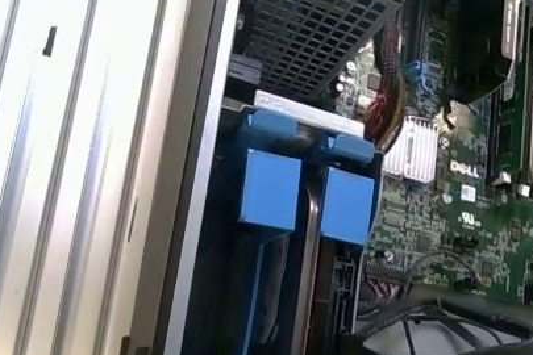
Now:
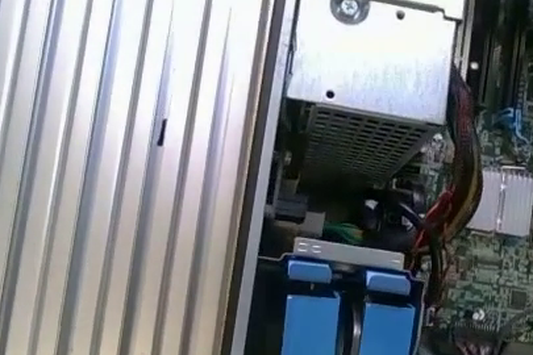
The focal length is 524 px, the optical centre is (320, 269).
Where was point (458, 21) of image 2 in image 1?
out of view
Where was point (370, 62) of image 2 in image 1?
out of view
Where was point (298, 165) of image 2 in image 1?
[244, 40]
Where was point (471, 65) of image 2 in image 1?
hidden
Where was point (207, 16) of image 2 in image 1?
out of view
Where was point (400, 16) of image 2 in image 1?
out of view
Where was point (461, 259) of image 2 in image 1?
hidden
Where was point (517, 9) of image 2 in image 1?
out of view
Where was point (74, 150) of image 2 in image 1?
out of view
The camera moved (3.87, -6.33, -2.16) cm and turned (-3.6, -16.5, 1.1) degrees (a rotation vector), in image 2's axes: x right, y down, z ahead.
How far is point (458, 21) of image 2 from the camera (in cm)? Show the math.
In image 1: out of view, so can't triangulate
Depth ≈ 20.6 cm
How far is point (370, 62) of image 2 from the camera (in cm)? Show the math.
In image 1: out of view, so can't triangulate
Depth ≈ 20.0 cm
